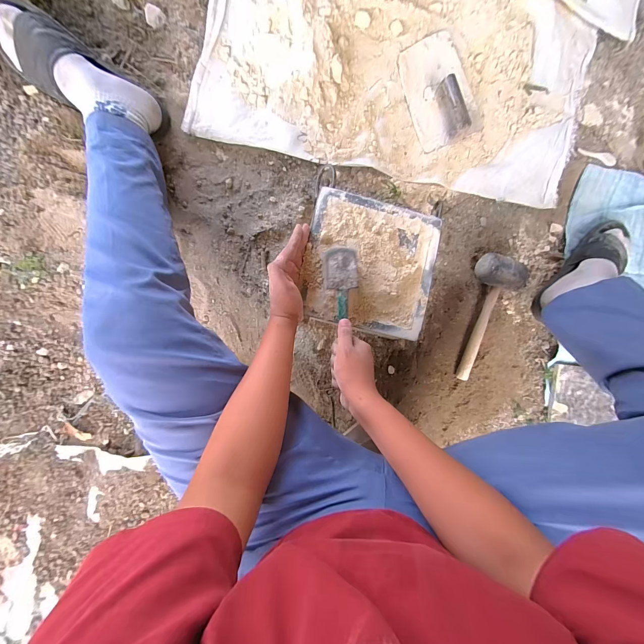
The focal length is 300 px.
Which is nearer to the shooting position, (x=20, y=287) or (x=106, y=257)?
(x=106, y=257)

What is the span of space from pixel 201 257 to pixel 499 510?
2.162ft

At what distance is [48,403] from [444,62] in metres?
1.12

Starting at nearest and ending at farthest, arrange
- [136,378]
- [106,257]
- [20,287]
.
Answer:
[136,378], [106,257], [20,287]

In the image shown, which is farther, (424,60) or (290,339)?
(424,60)

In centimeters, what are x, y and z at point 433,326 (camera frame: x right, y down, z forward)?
(25.9, 1.1, 68.8)

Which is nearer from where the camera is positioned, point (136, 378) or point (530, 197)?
point (136, 378)

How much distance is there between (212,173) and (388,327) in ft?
1.64

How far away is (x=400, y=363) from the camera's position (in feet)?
2.23

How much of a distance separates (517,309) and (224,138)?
0.77 metres

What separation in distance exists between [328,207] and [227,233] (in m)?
0.24

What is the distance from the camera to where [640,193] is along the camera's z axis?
0.70 metres

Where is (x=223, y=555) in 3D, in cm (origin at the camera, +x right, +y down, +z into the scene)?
(-8.3, 19.6, 24.9)

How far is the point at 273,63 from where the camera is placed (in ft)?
2.02

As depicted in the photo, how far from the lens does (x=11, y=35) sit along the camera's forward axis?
50.0 cm

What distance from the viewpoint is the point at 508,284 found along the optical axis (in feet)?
2.12

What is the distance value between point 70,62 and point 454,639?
84.3 cm

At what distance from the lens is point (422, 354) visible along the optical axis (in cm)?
69.1

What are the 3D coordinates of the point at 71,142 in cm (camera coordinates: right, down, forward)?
(-50.9, -36.5, 60.2)

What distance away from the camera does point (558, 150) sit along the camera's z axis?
0.67 metres

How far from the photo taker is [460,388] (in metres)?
0.70

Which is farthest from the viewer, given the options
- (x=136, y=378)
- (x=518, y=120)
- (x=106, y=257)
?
(x=518, y=120)

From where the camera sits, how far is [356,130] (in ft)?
2.15
